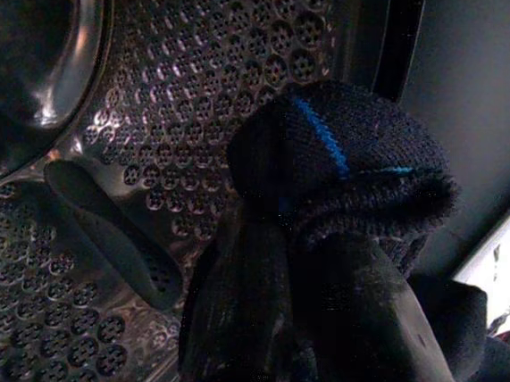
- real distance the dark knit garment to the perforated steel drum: 359mm.
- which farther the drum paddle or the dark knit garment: The drum paddle.
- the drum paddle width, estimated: 40mm.
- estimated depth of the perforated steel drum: 404mm.
